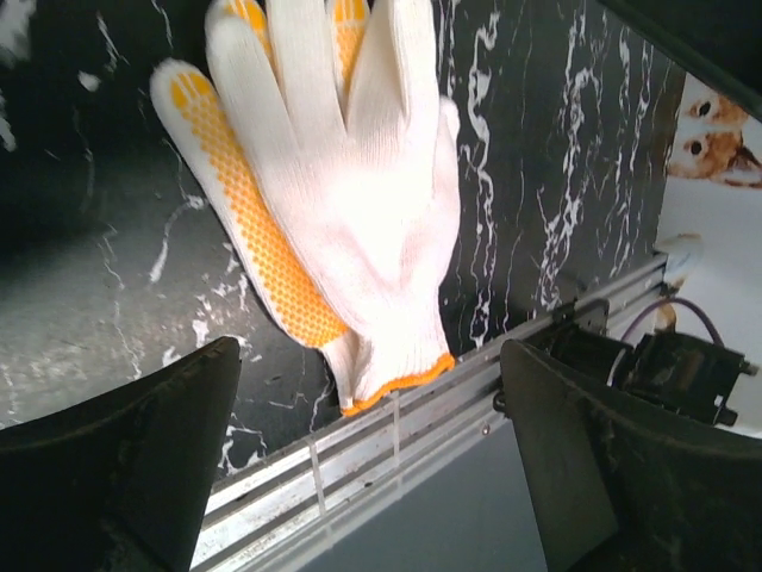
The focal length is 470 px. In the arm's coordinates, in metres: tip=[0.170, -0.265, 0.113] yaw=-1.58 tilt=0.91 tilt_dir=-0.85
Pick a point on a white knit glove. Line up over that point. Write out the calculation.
White knit glove: at (353, 197)
Where the gripper would land: (220, 280)
Offset right in the picture ≈ 0.068 m
Offset up in the picture ≈ 0.035 m
Picture right, in the arm's axes = (cos(yaw), sin(yaw)) = (cos(-1.58), sin(-1.58)) = (-0.009, -1.000)
Picture up, in the arm's axes = (-sin(yaw), cos(yaw)) = (1.000, -0.009)
Move = offset right · picture right + offset up · picture up = 0.068 · (-0.009, -1.000) + 0.035 · (1.000, -0.009) = (0.034, -0.068) m
Goal = tip + move = (0.170, -0.265) + (0.034, -0.068) = (0.204, -0.333) m
Distance to move = √(0.034² + (-0.068)²) = 0.076 m
Already lined up (within 0.02 m)? 0.076 ≥ 0.02, so no
